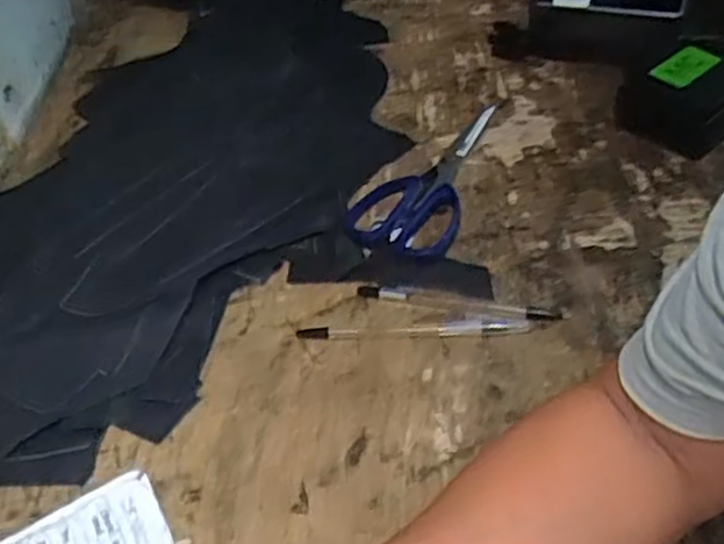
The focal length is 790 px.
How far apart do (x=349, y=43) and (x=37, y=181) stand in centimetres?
31.2

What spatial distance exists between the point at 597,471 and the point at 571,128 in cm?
38.1

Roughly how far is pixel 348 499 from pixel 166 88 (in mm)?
429

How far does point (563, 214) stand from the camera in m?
0.57

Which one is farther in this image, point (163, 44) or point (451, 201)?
point (163, 44)

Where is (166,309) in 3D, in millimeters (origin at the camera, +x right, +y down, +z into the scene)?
(-132, 26, 536)

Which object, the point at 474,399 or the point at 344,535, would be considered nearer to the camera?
the point at 344,535

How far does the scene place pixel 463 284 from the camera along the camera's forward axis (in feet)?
1.77

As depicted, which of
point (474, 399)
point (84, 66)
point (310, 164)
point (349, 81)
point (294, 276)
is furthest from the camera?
point (84, 66)

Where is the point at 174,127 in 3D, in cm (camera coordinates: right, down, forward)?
(-15.4, -11.9, 65.2)

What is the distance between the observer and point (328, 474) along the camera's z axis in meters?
0.45

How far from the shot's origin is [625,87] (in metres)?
0.62

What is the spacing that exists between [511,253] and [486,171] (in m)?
0.09

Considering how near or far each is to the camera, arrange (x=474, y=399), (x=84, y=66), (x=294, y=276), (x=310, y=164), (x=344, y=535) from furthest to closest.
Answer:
(x=84, y=66)
(x=310, y=164)
(x=294, y=276)
(x=474, y=399)
(x=344, y=535)

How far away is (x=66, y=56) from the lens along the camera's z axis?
832 mm

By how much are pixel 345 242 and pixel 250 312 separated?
86 millimetres

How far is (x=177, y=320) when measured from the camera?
0.53m

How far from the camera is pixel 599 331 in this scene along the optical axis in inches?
19.52

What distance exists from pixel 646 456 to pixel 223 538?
0.23m

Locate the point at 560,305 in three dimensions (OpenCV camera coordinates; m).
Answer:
(0.131, 0.022, 0.516)

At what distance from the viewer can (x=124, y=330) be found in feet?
1.73

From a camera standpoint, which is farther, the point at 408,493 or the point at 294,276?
the point at 294,276

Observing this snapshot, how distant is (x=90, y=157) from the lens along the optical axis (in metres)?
0.66
